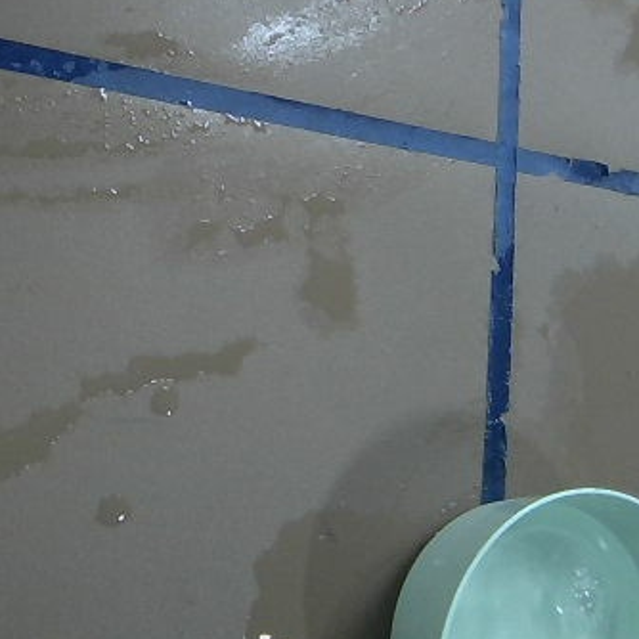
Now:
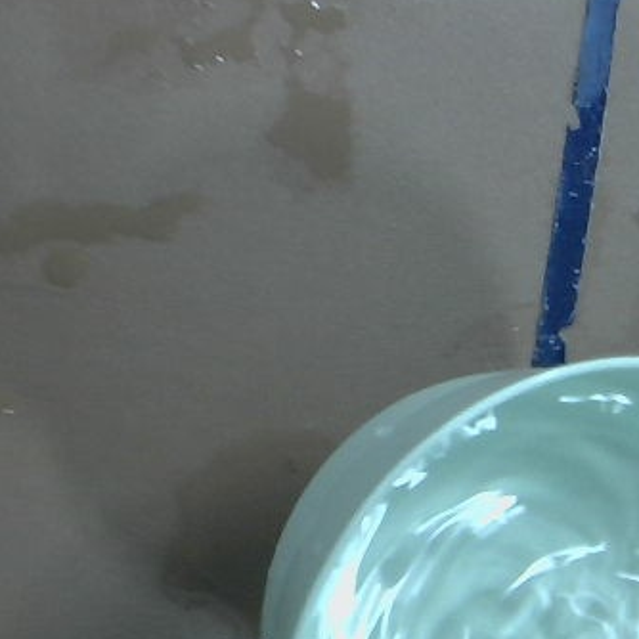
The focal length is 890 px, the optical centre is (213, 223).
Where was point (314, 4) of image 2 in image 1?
[323, 197]
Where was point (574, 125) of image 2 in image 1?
[496, 269]
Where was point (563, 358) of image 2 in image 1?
[504, 436]
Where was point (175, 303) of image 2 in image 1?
[244, 421]
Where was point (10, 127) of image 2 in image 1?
[122, 300]
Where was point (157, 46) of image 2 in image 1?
[220, 234]
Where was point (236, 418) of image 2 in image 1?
[292, 503]
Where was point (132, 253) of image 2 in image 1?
[213, 387]
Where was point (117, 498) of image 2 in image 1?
[214, 574]
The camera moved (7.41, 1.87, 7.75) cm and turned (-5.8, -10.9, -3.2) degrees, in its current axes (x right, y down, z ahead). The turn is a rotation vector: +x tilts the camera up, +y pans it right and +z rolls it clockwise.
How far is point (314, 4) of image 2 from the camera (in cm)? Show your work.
Same point in image 1: (323, 197)
Lens distortion: small
Corrected for the turn = (323, 197) rotated by (5.8, 10.9, 3.2) degrees = (507, 114)
Parallax in x = 507 − 314 = 193 px
Pixels from centre = 507 − 213 = 294 px
Depth = (focal length × move right − pixels from centre × move ahead) ÷ parallax = (890 × 7.41 − 294 × 7.75) ÷ 193 = (6594.9 − 2278.5) ÷ 193 = 4316.4 ÷ 193 = 22.4 cm
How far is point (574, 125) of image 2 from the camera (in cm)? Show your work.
Same point in image 1: (496, 269)
Lens distortion: small
Corrected for the turn = (496, 269) rotated by (5.8, 10.9, 3.2) degrees = (696, 201)
Parallax in x = 696 − 574 = 122 px
Pixels from centre = 696 − 213 = 483 px
Depth = (focal length × move right − pixels from centre × move ahead) ÷ parallax = (890 × 7.41 − 483 × 7.75) ÷ 122 = (6594.9 − 3743.25) ÷ 122 = 2851.65 ÷ 122 = 23.4 cm
